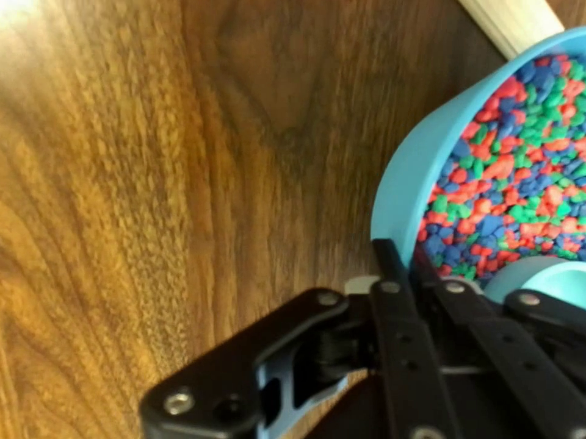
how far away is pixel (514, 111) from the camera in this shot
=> About 7.2 in.
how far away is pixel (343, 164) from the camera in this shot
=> About 8.5 in.
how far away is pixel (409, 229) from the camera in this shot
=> About 5.9 in.
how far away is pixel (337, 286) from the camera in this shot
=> About 9.4 in.
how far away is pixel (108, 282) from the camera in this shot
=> About 7.8 in.
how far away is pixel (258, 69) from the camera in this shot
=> About 7.3 in.
